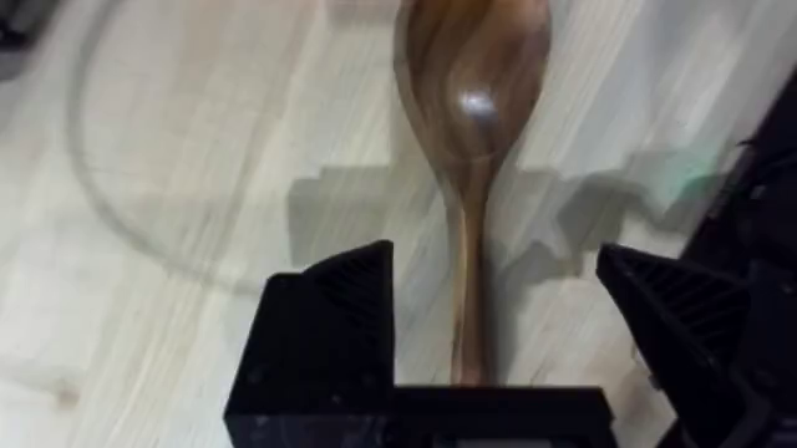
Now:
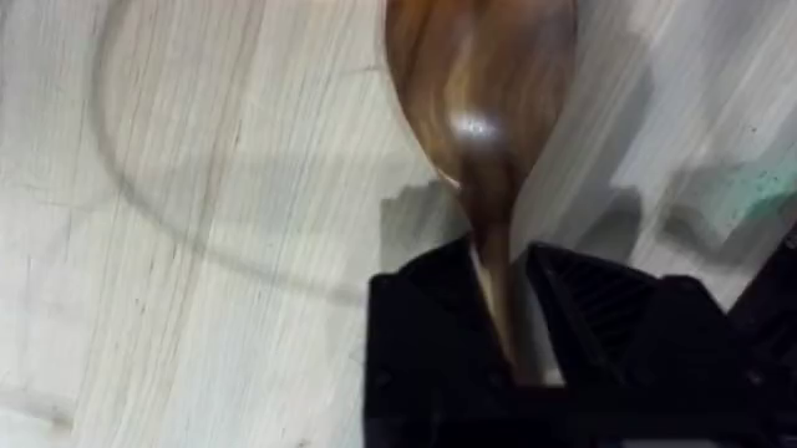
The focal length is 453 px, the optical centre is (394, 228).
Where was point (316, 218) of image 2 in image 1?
[342, 188]
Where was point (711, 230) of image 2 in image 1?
[655, 203]
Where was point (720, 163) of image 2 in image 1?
[660, 150]
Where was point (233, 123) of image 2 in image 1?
[276, 101]
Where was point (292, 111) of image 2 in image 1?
[328, 93]
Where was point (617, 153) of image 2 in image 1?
[586, 140]
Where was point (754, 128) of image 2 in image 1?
[683, 124]
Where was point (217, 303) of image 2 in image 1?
[243, 267]
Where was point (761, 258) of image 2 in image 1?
[691, 228]
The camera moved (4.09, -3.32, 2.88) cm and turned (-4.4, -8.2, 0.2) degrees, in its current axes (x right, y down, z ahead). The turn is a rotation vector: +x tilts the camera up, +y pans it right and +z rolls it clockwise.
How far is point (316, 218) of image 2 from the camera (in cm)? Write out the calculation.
Match in image 1: (342, 188)
Lens distortion: small
Without the rotation = (342, 188) rotated by (4.4, 8.2, -0.2) degrees = (407, 153)
Parallax in x = 407 - 316 = 91 px
Pixels from centre = 407 - 394 = 13 px
Depth = (focal length × move right - pixels from centre × move ahead) / parallax = (453 × 4.09 - 13 × 2.88) / 91 = (1852.77 - 37.44) / 91 = 1815.33 / 91 = 19.9 cm
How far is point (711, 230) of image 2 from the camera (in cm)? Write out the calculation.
Match in image 1: (655, 203)
Lens distortion: small
Without the rotation = (655, 203) rotated by (4.4, 8.2, -0.2) degrees = (752, 162)
Parallax in y = 162 - 230 = -68 px
Pixels from centre = 162 - 228 = -66 px
Depth = (focal length × move down - pixels from centre × move ahead) / parallax = (453 × (-3.32) - (-66) × 2.88) / (-68) = (-1503.96 - (-190.08)) / (-68) = -1313.88 / (-68) = 19.3 cm
